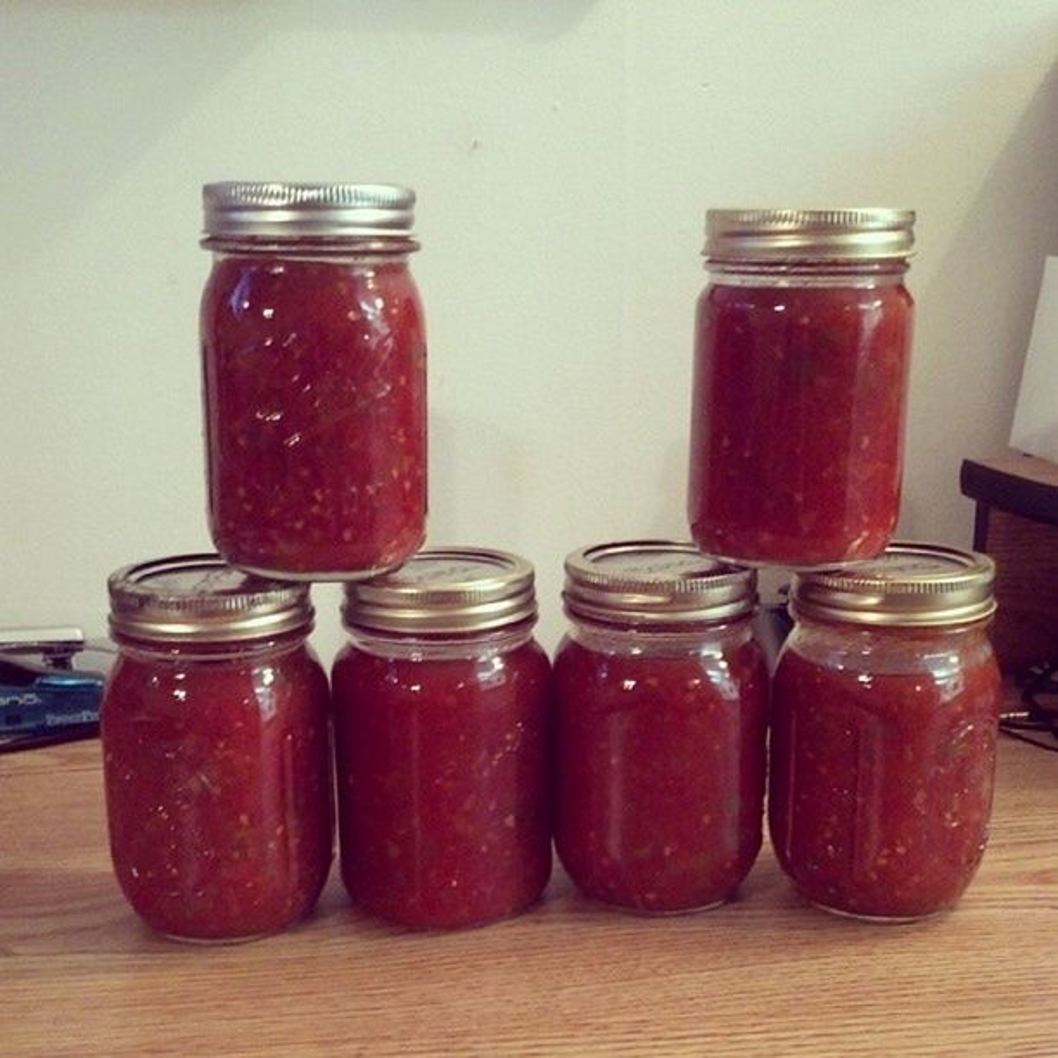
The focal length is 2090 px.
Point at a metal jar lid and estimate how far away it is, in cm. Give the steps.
Pixel: (306, 211)
Opposite edges: (204, 211), (414, 211)
Size in the image = 414 − 204 = 210 px
Real size ≈ 7.0 cm
Depth = focal length × real size / size in the image = 2090 × 7.0 / 210 = 69.7 cm
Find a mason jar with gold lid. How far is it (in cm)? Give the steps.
Pixel: (315, 379)
Opposite edges: (305, 185), (322, 579)
Size in the image = √((322 − 305)² + (579 − 185)²) = 394 px
Real size ≈ 13.4 cm
Depth = focal length × real size / size in the image = 2090 × 13.4 / 394 = 71.1 cm
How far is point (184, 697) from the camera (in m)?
0.716
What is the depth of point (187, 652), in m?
0.716
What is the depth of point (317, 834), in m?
0.746
